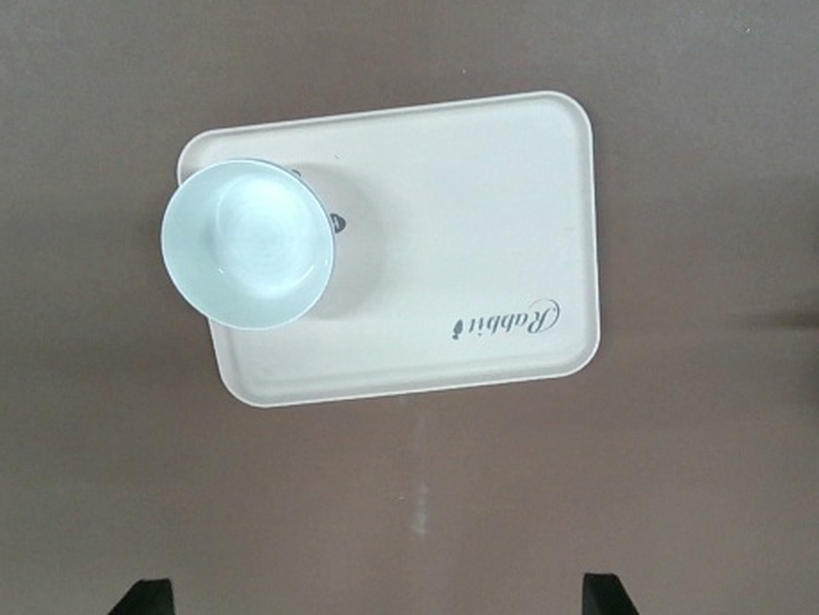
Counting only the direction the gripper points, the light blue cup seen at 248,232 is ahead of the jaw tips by 0.36 m.
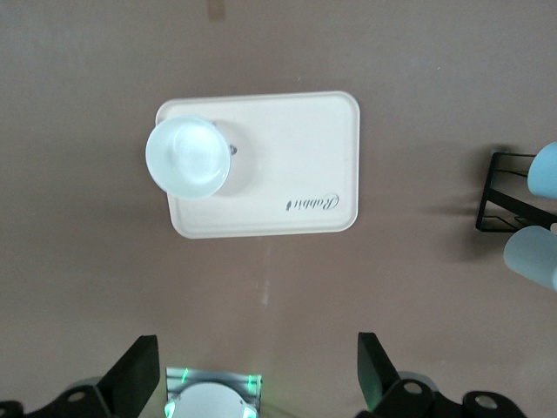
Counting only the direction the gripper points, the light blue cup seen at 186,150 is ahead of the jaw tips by 0.36 m.
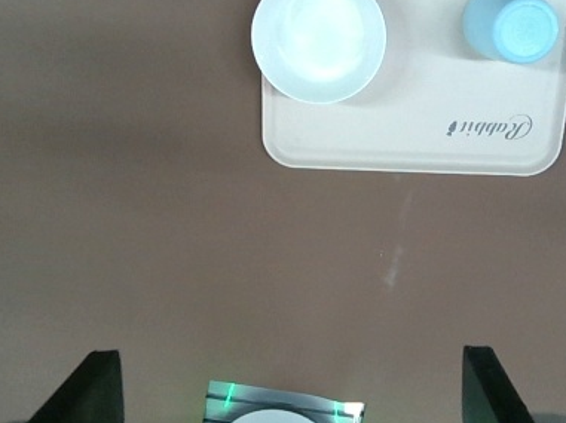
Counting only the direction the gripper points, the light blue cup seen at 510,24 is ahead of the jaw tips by 0.32 m.
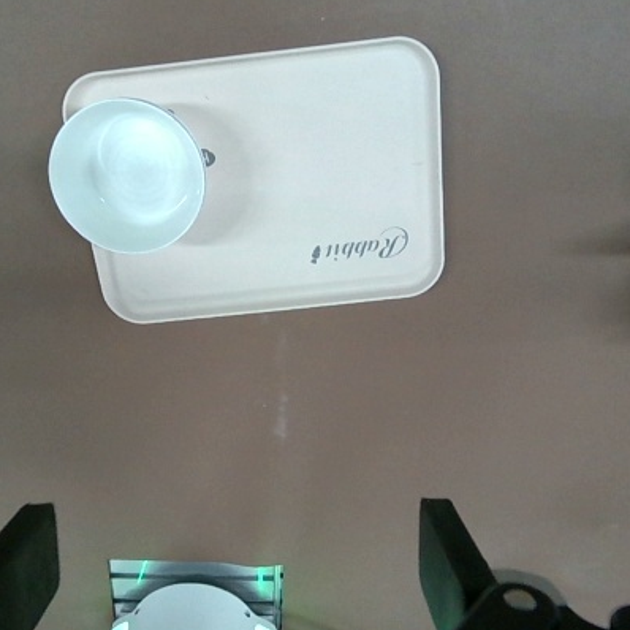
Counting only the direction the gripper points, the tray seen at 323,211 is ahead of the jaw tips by 0.38 m.
